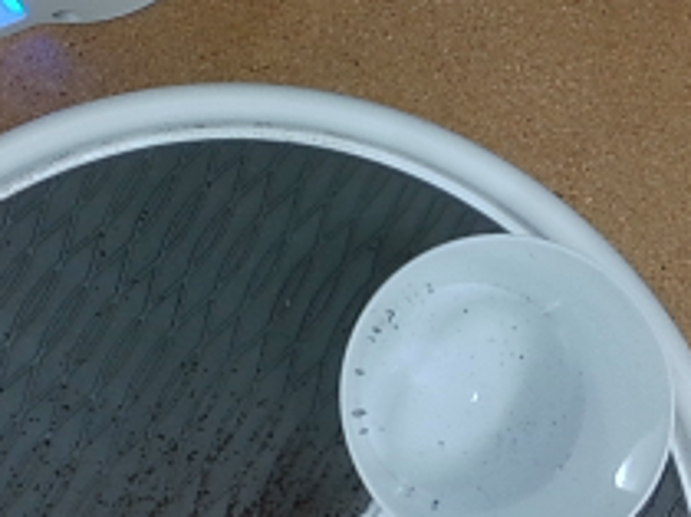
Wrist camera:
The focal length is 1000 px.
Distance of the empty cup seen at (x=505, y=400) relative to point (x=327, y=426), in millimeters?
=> 53 mm
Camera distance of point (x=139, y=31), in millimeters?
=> 508 mm
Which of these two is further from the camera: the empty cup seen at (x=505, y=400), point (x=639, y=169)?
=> point (x=639, y=169)
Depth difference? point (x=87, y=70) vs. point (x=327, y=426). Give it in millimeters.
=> 202 mm
